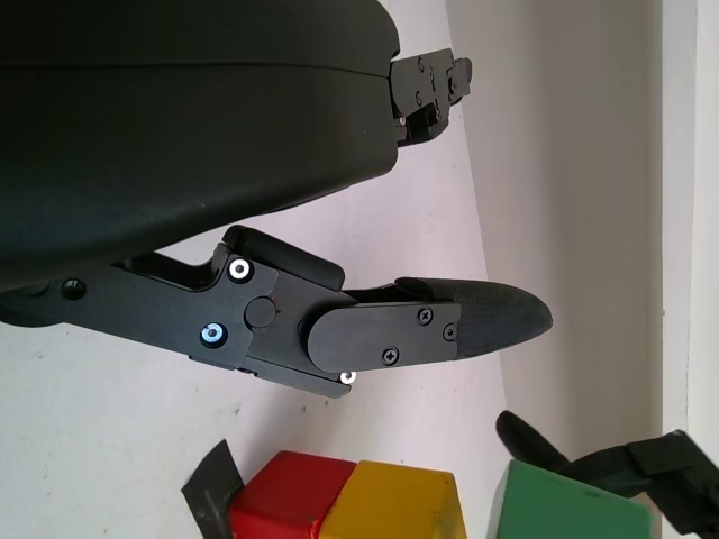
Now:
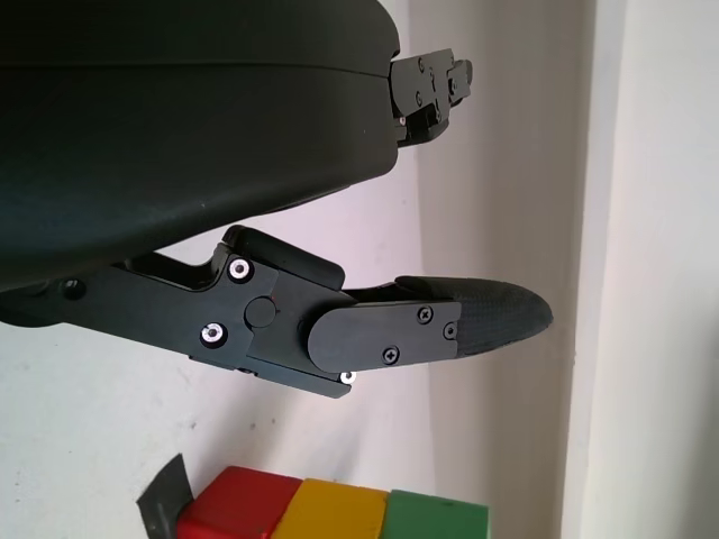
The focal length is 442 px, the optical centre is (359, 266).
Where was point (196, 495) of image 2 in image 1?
[246, 482]
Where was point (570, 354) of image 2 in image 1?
[658, 312]
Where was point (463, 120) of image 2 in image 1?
[509, 64]
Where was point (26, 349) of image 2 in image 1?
[37, 339]
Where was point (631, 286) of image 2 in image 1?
out of view
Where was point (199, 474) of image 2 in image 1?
[248, 460]
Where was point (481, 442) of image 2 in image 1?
[562, 415]
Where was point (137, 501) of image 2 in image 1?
[182, 489]
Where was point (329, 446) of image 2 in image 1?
[393, 426]
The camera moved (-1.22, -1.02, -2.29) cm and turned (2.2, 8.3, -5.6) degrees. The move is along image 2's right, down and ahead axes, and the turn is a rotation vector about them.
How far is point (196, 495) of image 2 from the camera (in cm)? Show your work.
Same point in image 1: (246, 482)
Lens distortion: small
Corrected for the turn = (246, 482) rotated by (-2.2, -8.3, 5.6) degrees = (148, 500)
Disparity in x = 148 - 196 = -48 px
Pixels from centre = 148 - 359 = -211 px
Depth = (focal length × move right - pixels from centre × move ahead) / disparity = (442 × (-1.22) - (-211) × (-2.29)) / (-48) = (-539.24 - 483.19) / (-48) = -1022.43 / (-48) = 21.3 cm
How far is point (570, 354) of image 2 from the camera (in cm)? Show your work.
Same point in image 1: (658, 312)
Lens distortion: small
Corrected for the turn = (658, 312) rotated by (-2.2, -8.3, 5.6) degrees = (568, 349)
Disparity in y = 349 - 354 = -5 px, too small to triangulate
Depth by eye ≈ 50.0 cm
